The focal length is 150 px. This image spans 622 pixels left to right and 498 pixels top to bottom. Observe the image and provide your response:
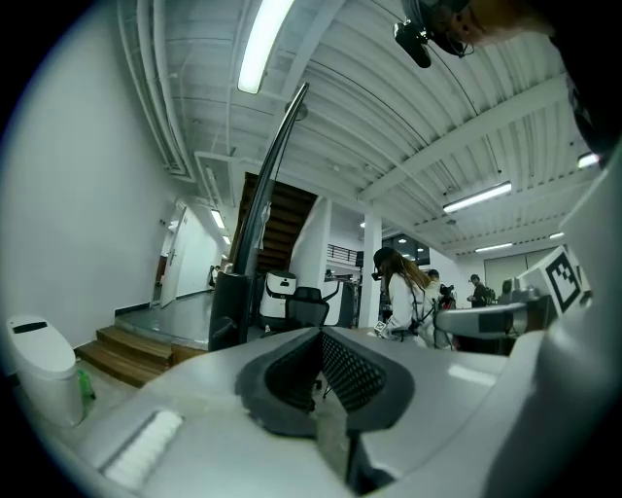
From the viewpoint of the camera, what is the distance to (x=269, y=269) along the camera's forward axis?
3.179 metres

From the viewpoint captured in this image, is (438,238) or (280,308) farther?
(438,238)

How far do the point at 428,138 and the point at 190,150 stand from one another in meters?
3.106

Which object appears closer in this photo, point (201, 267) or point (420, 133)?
point (420, 133)

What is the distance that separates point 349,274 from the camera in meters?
4.446

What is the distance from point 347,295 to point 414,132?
2.520 meters

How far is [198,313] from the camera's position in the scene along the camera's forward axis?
2.256 metres

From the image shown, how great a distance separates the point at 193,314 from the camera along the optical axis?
7.083 feet

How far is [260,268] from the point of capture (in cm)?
310.5

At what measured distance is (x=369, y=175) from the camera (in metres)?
2.014

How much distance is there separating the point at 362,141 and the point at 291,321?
7.447ft

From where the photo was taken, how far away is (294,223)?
295.7 cm

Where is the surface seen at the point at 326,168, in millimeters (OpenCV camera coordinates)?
(189, -1216, 2002)

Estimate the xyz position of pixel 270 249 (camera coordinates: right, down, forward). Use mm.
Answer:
(-941, -29, 3167)

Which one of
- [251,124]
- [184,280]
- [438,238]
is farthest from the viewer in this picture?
[438,238]

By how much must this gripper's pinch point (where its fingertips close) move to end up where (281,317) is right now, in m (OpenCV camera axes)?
(-0.531, 1.042, 2.145)

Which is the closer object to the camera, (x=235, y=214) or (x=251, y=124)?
(x=251, y=124)

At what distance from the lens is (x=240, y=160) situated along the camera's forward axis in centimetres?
165.5

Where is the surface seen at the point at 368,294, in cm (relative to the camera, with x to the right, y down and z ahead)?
(88.4, 69.3, 220.7)

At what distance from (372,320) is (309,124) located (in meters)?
2.813

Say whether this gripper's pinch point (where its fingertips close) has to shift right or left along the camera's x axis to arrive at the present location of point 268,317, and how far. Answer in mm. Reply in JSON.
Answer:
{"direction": "left", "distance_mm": 719}

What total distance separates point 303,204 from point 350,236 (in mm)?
2064

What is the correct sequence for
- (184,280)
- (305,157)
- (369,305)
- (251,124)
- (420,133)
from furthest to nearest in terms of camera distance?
(184,280)
(369,305)
(305,157)
(251,124)
(420,133)

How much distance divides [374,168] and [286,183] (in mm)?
1319

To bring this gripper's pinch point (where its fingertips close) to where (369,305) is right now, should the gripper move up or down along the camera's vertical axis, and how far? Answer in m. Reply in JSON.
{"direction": "down", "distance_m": 0.809}

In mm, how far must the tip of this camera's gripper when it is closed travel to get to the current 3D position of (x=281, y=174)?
2187

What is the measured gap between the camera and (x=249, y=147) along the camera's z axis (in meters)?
1.696
